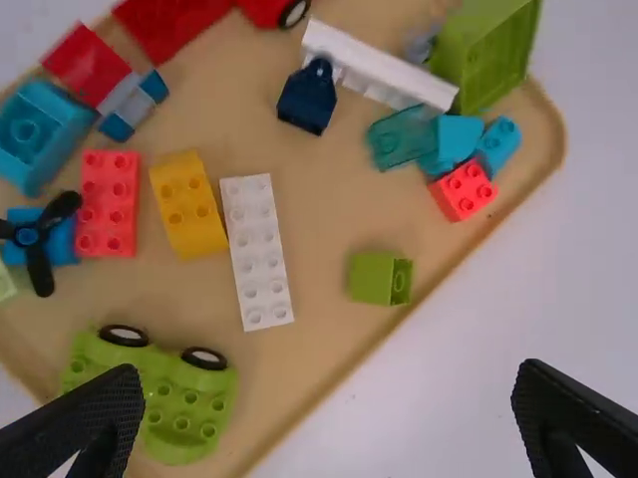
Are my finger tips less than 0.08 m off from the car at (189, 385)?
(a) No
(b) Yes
(a)
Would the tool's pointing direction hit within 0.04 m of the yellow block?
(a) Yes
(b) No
(b)
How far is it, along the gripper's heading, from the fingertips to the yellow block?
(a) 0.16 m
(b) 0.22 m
(a)
